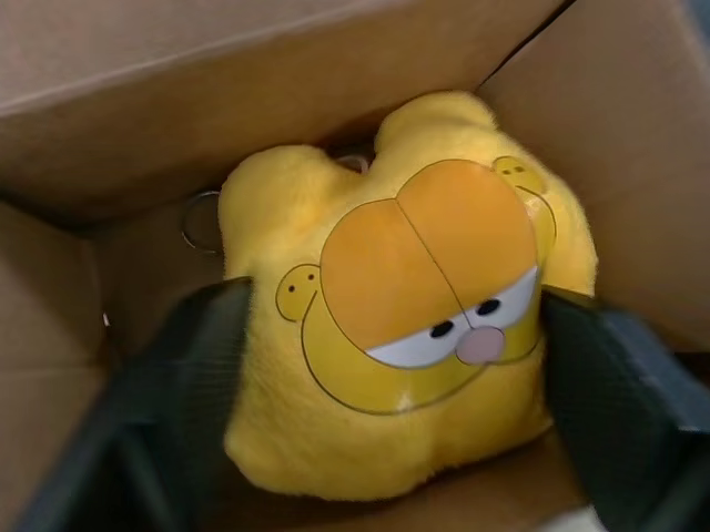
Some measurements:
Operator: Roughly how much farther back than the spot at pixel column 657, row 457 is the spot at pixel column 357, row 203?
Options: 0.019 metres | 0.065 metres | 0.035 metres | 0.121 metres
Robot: 0.035 metres
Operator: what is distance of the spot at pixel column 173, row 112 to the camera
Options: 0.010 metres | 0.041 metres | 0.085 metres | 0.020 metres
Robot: 0.085 metres
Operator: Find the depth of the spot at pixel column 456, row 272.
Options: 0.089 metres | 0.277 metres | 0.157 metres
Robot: 0.089 metres
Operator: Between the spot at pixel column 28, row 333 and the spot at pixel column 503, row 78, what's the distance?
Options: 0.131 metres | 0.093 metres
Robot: 0.131 metres
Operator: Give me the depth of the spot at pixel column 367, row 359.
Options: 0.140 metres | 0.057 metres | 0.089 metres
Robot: 0.089 metres
